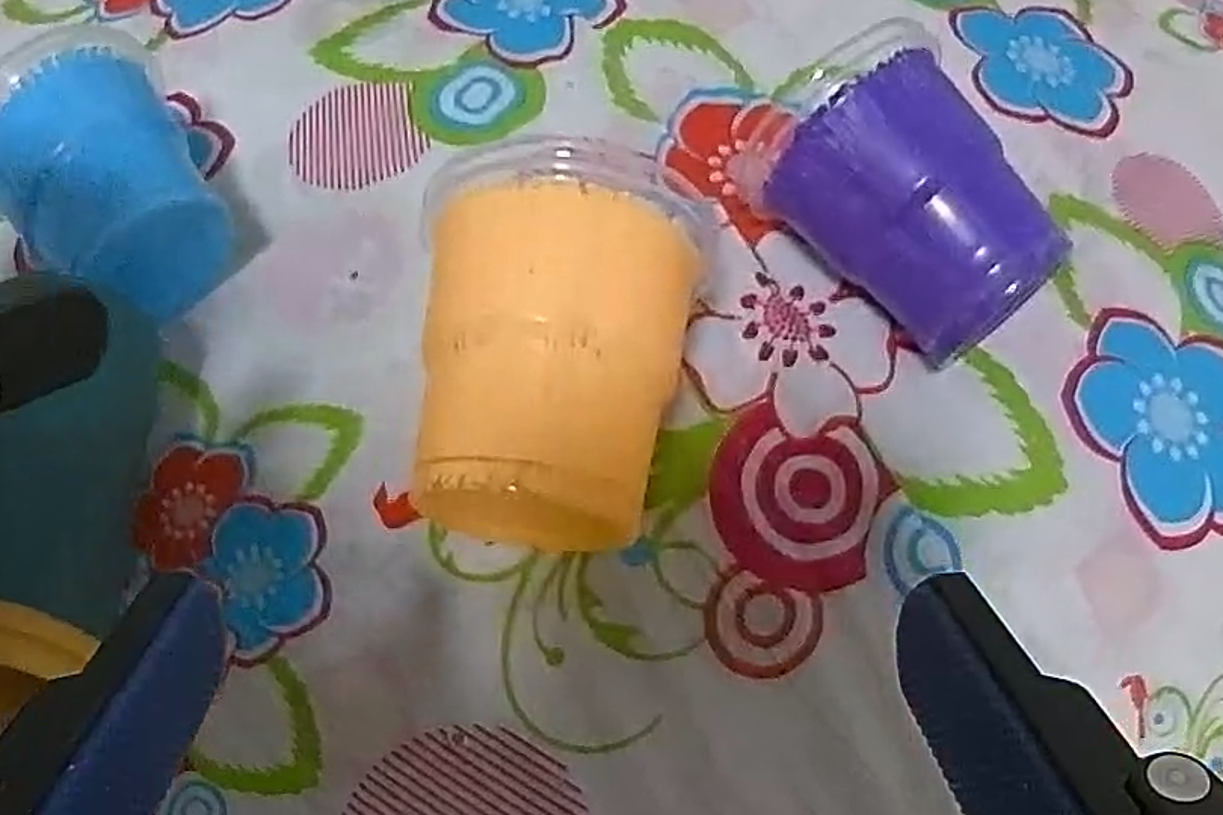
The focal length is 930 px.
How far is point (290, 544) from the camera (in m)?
0.232
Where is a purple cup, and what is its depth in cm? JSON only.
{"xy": [921, 202], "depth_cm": 22.9}
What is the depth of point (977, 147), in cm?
23.2
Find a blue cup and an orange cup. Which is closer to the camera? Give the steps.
Blue cup: at (107, 190), depth ≈ 23.7 cm
Orange cup: at (545, 338), depth ≈ 19.9 cm
Comparison: 19.9 < 23.7
Closer to the camera: orange cup
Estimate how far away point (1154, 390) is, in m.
0.251
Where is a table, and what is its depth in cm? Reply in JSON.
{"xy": [566, 808], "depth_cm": 19.3}
